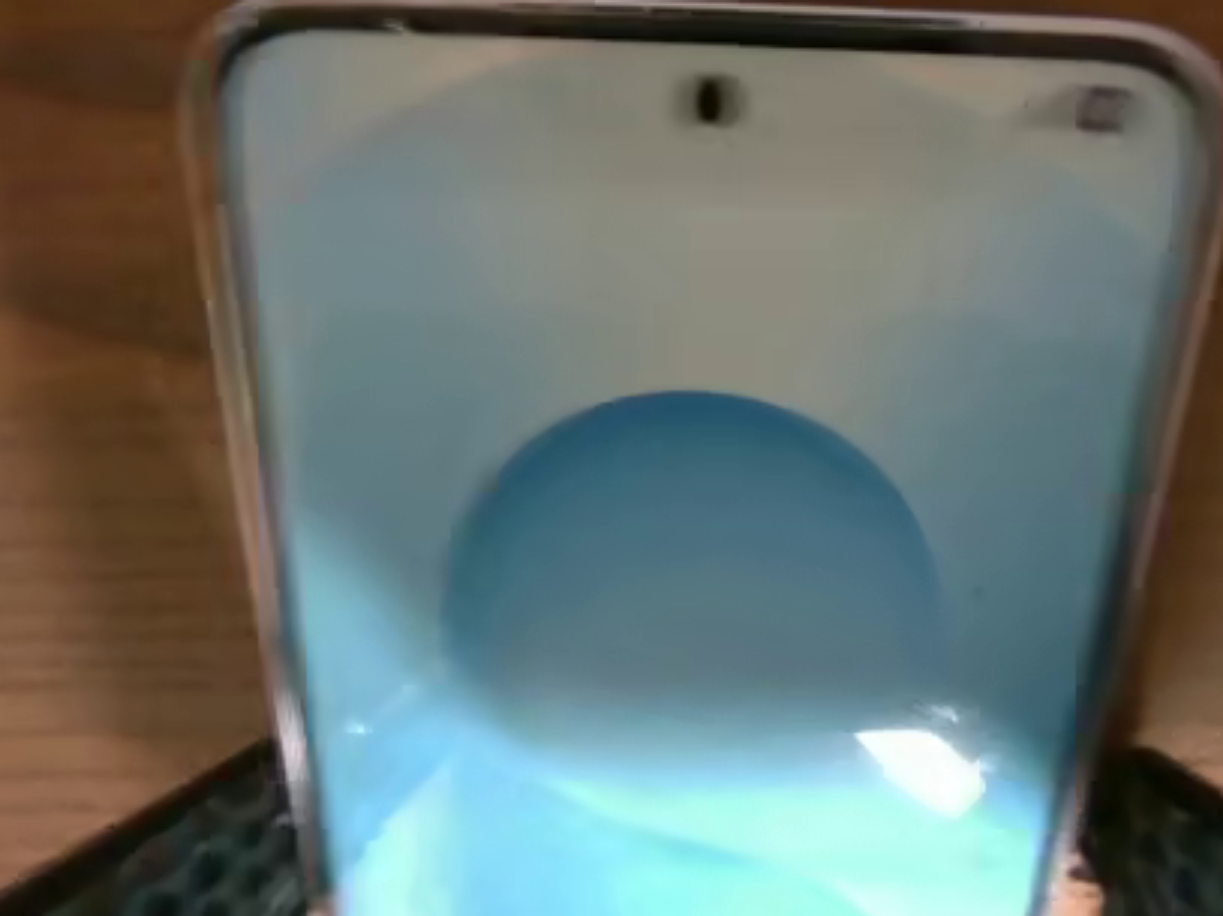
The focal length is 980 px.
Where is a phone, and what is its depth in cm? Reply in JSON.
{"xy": [707, 286], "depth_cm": 7.3}
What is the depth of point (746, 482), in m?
0.078
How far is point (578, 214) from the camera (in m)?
0.071
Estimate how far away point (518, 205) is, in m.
0.071
